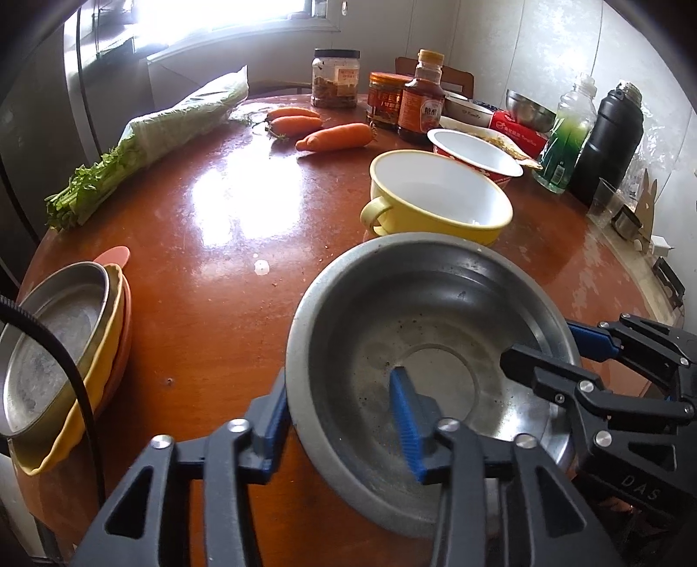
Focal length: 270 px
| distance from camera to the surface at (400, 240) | 5.3 in |
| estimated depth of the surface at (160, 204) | 8.7 in |
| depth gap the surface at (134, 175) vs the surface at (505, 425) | 5.9 in |
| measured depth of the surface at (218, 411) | 4.7 in |
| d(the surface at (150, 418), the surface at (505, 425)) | 7.8 in |
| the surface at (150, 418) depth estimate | 4.3 in |
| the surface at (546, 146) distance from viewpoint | 11.6 in |
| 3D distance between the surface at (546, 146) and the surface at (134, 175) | 25.7 in |
